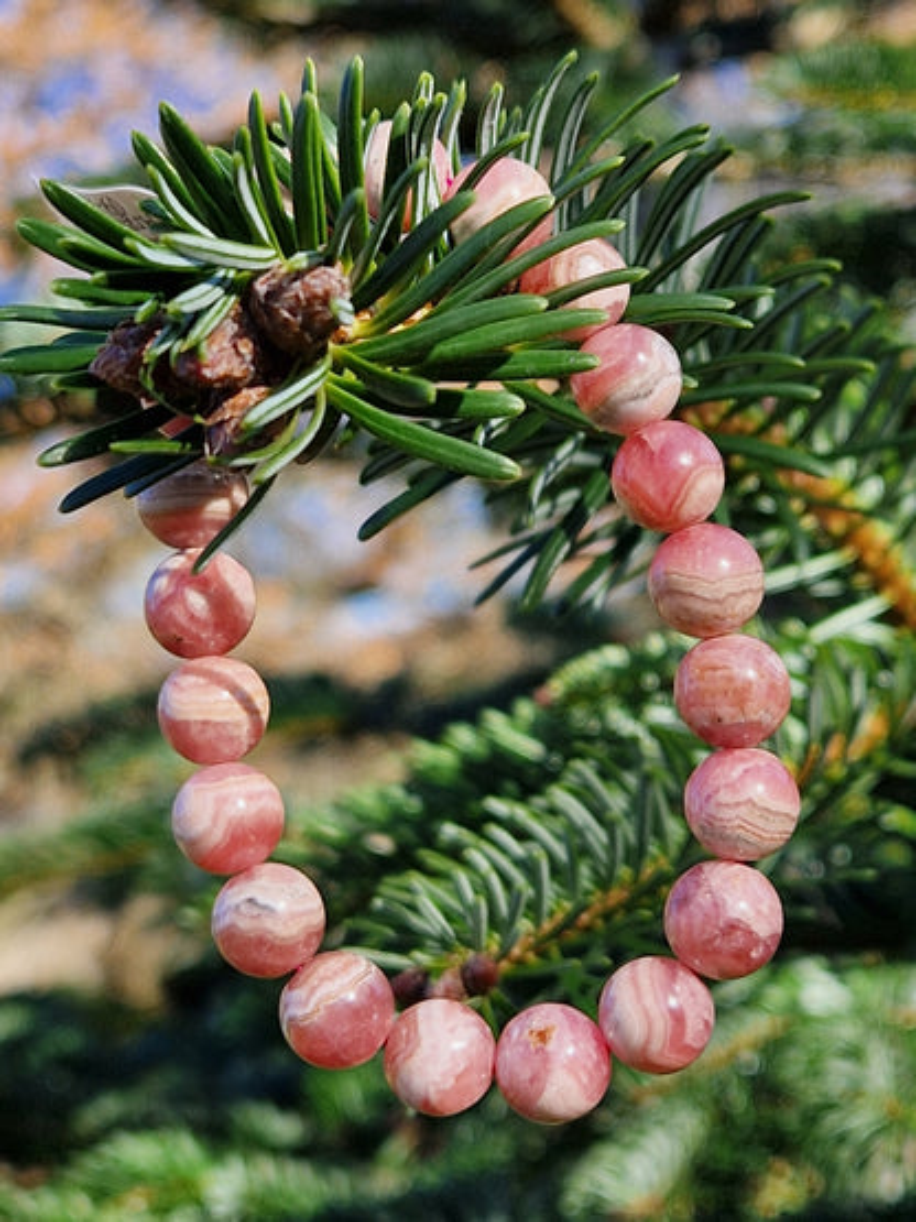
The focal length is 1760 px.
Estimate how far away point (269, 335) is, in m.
0.12
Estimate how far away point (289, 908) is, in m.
0.13
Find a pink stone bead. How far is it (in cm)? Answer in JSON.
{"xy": [723, 919], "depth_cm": 12.4}
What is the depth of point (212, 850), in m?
0.13
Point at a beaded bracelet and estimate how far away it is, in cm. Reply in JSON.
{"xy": [710, 707], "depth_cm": 12.9}
